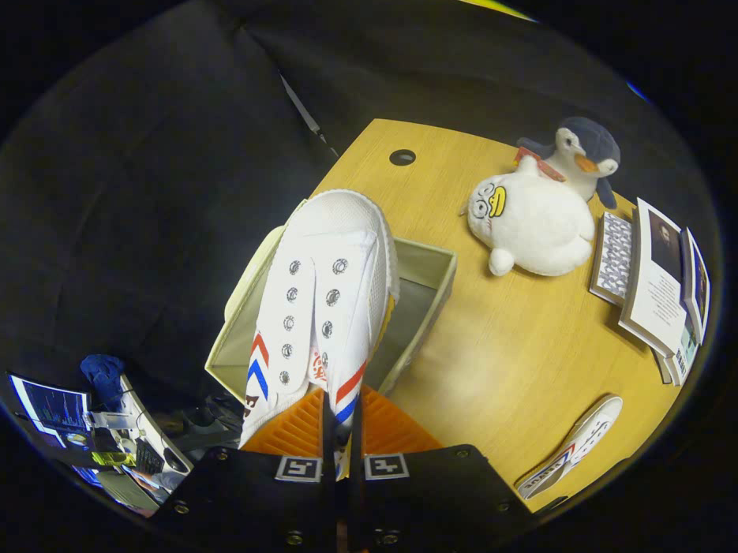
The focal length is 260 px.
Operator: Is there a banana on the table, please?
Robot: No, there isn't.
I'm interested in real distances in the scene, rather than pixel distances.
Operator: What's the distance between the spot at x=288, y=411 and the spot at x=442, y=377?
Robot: 11.9 inches.
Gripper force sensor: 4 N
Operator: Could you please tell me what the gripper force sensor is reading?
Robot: The gripper force sensor is reading 4 N.
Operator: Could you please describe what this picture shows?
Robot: A gripper with orange fingers holds a white shoe above an open box at a wooden table, where there are also two plush toys, some books and another shoe.
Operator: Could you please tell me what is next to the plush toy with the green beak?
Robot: No beak is green; they're yellow and orange.
